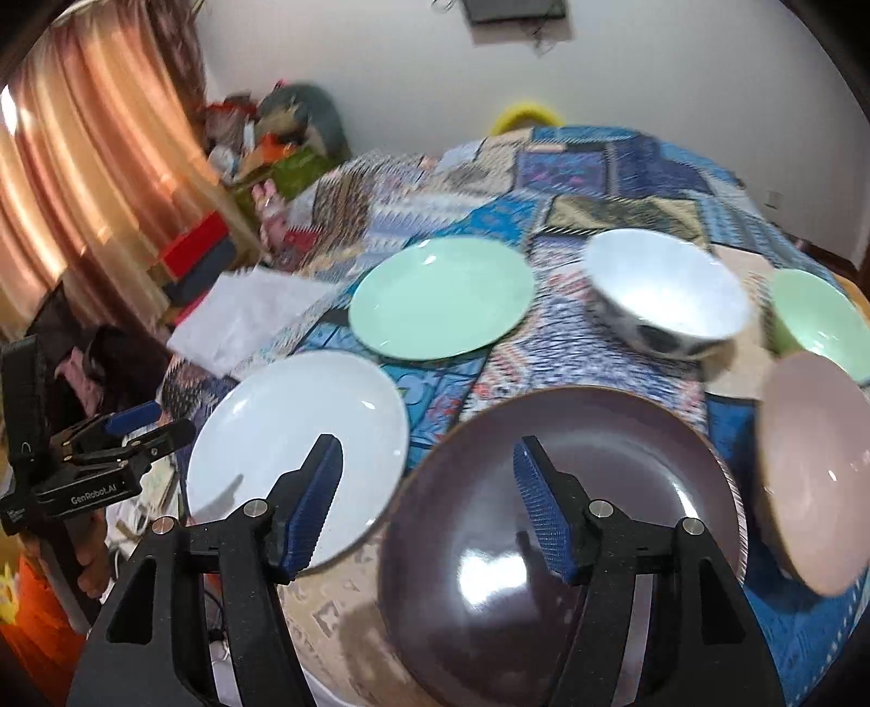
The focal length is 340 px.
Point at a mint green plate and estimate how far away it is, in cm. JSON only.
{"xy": [442, 298], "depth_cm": 32.9}
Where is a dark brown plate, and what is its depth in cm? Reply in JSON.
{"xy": [478, 619], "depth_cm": 12.5}
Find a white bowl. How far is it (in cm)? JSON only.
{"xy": [666, 295], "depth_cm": 24.1}
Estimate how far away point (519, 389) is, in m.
0.219
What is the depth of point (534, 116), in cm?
108.1
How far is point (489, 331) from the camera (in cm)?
27.3
